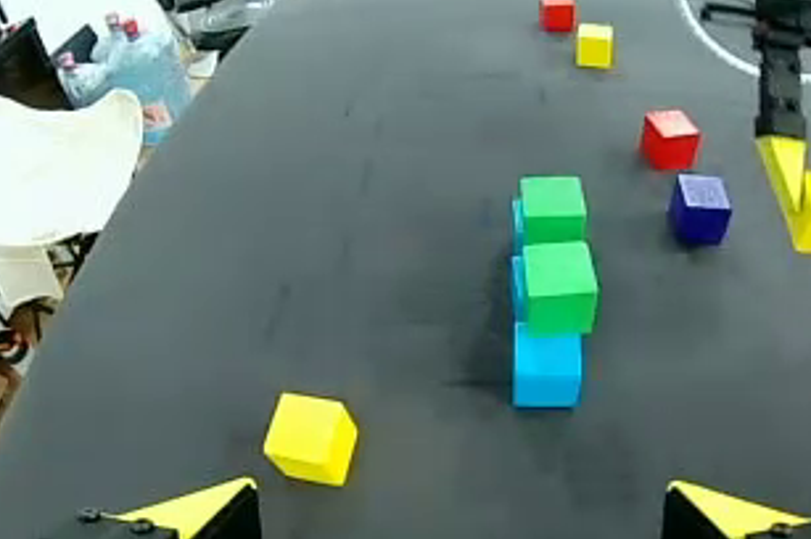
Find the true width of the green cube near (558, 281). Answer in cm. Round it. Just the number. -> 3
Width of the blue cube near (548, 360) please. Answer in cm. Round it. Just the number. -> 3
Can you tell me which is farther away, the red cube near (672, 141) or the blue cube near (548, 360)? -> red cube
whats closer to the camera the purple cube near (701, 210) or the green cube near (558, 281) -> green cube
